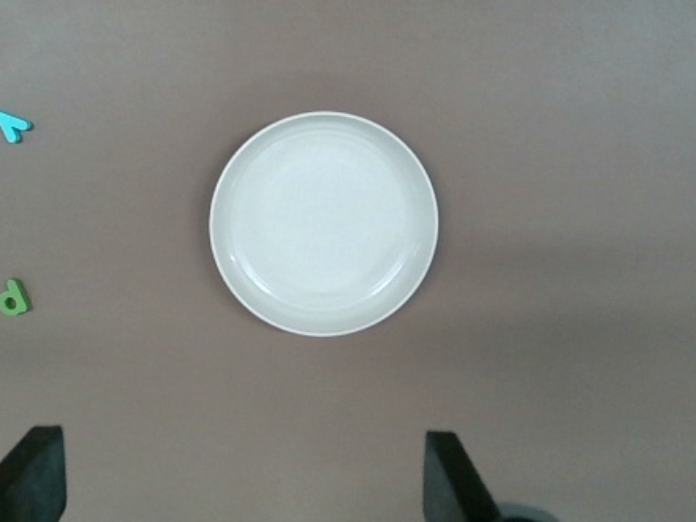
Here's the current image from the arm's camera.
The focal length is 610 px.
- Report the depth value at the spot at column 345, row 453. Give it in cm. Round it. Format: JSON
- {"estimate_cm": 61}
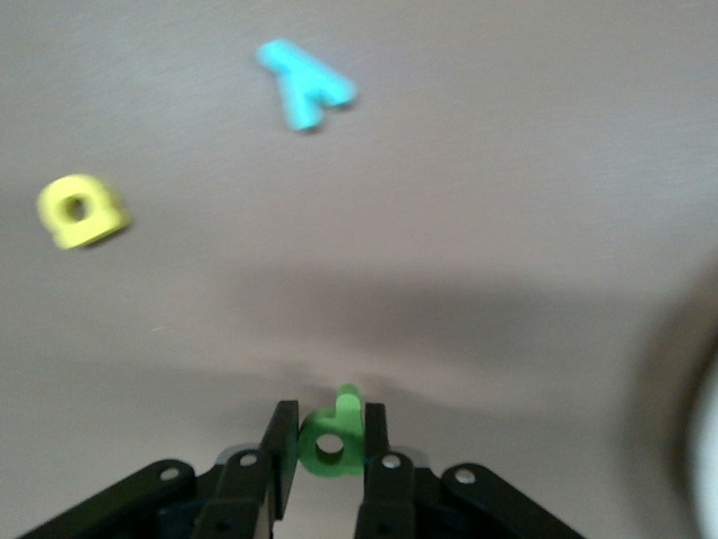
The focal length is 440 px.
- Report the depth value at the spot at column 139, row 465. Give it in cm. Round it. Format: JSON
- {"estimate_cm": 19}
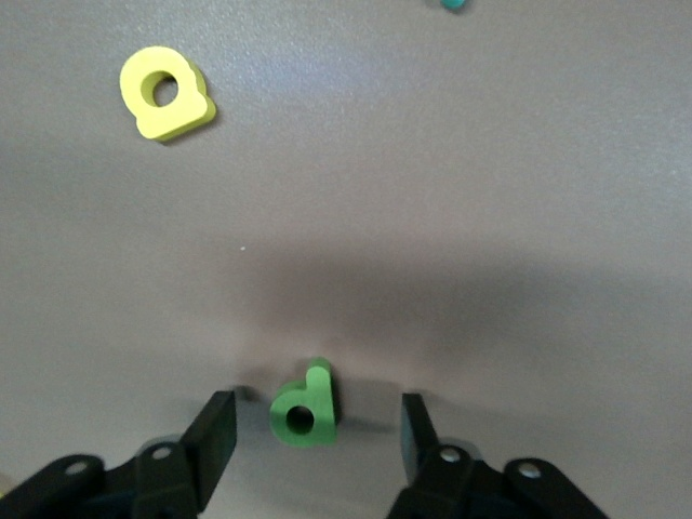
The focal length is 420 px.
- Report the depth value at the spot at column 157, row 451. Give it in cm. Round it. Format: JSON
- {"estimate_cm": 11}
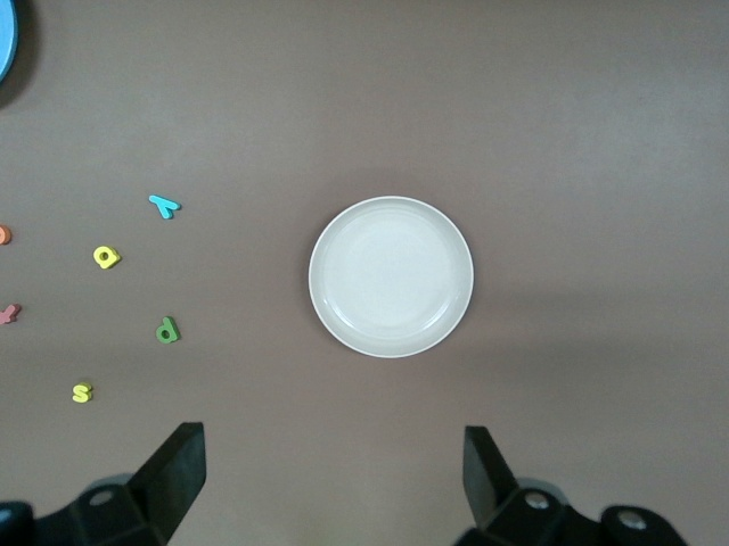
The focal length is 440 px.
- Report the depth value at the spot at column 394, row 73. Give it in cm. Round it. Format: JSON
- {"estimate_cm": 51}
